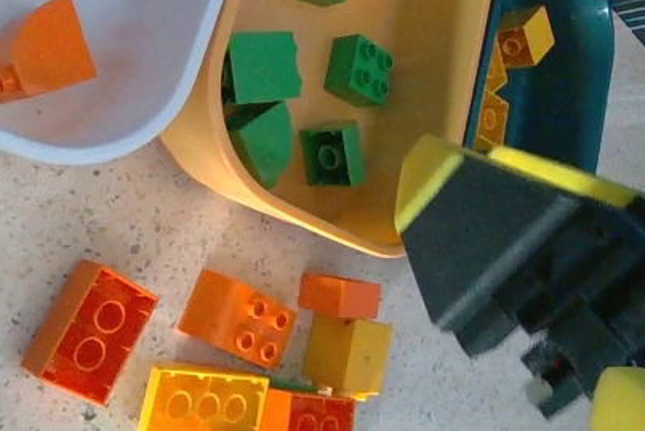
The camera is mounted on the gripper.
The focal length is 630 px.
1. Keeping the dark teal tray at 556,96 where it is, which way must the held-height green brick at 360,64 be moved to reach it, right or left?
right
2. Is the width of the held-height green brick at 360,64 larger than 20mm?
yep
